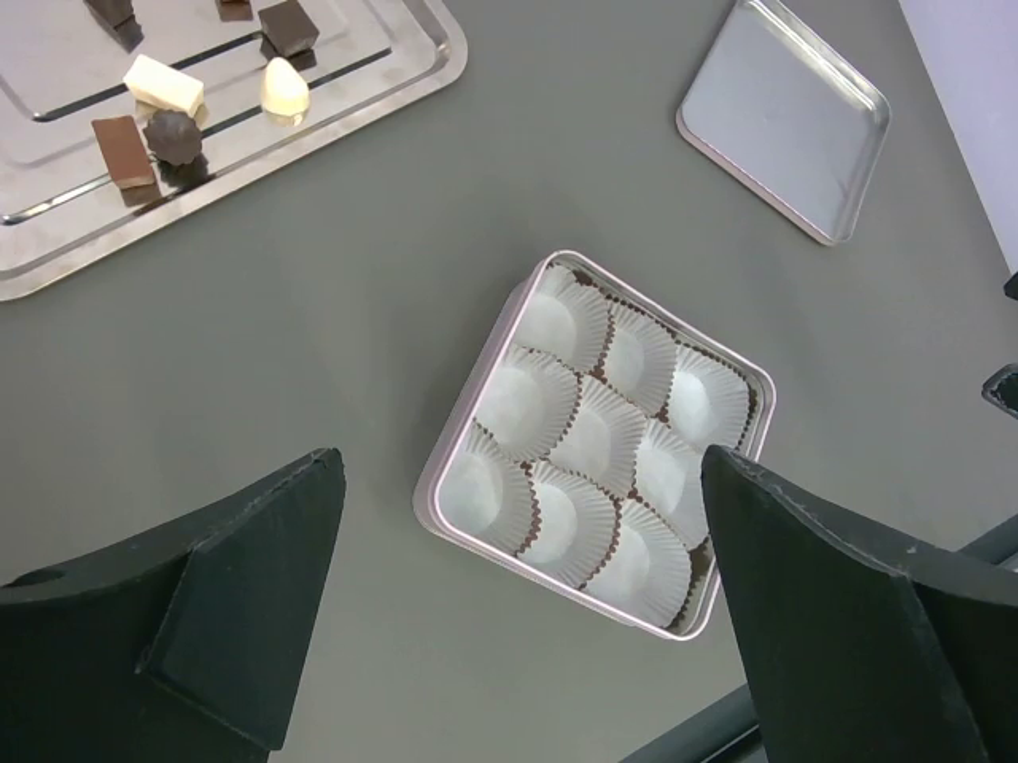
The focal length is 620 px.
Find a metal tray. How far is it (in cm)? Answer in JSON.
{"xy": [775, 107], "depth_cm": 54.4}
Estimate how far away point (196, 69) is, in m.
0.376
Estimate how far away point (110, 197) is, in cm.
34.4
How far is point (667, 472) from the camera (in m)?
0.417
